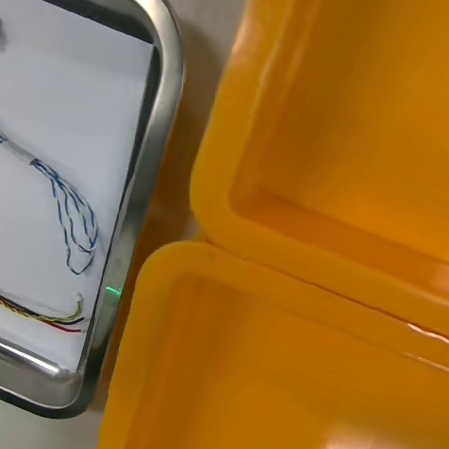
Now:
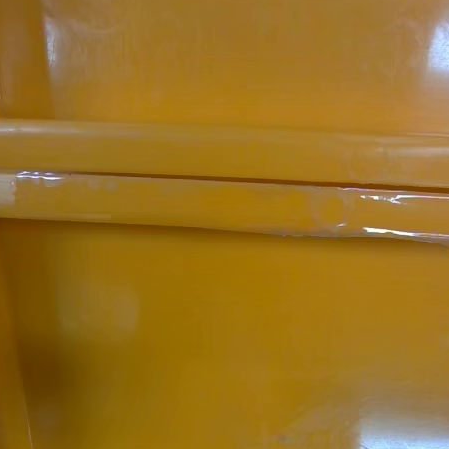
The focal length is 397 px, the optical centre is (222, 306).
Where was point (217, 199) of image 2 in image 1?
[443, 351]
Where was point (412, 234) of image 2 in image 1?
out of view
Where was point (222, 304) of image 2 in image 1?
[361, 381]
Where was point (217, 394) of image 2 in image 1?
[323, 443]
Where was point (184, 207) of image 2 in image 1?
[416, 348]
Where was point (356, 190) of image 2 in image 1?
out of view
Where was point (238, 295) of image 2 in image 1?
[377, 379]
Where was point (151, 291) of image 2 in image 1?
[308, 353]
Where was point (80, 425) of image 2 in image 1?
[199, 428]
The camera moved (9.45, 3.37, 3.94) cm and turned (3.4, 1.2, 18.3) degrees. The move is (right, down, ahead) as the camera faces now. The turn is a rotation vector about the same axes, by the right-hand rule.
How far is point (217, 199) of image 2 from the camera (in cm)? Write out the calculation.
Match in image 1: (443, 351)
Lens distortion: small
With the camera's turn undone = (443, 351) rotated by (-3.4, -1.2, -18.3) degrees = (440, 304)
Disparity in x = 440 - 217 = 223 px
Pixels from centre = 440 - 222 = 218 px
Depth = (focal length * move right - pixels from centre * move ahead) / disparity = (397 * 9.45 - 218 * 3.94) / 223 = (3751.65 - 858.92) / 223 = 2892.73 / 223 = 13.0 cm
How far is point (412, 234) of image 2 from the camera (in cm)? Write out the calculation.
Match in image 1: out of view, so can't triangulate
Depth ~ 12.9 cm
